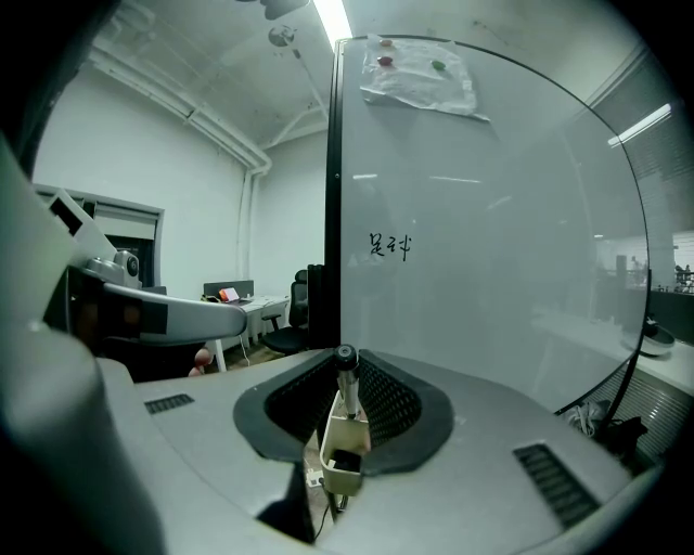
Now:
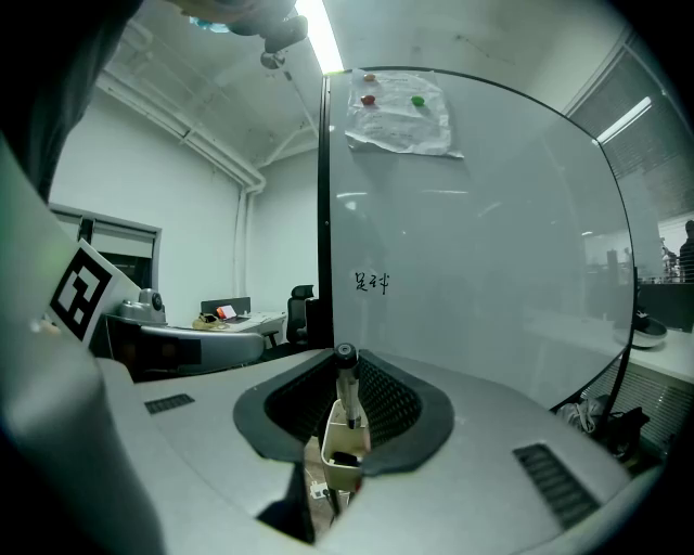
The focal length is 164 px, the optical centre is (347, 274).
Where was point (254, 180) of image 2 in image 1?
[259, 161]
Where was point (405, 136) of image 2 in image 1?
[426, 94]
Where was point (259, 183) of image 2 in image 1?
[265, 165]
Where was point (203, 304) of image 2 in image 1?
[205, 285]
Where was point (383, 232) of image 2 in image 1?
[404, 188]
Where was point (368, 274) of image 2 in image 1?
[385, 236]
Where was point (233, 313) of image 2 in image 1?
[236, 296]
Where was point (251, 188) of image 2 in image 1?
[256, 169]
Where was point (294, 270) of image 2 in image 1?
[298, 252]
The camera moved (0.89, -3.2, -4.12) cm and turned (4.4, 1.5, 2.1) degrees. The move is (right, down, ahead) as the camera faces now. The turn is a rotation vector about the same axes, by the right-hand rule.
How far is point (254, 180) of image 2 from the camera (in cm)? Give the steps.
Same point in image 1: (259, 161)
Lens distortion: too large to triangulate
Estimated depth ≈ 227.2 cm
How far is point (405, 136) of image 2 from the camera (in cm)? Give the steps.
Same point in image 1: (426, 94)
Lens distortion: too large to triangulate
Estimated depth ≈ 22.8 cm
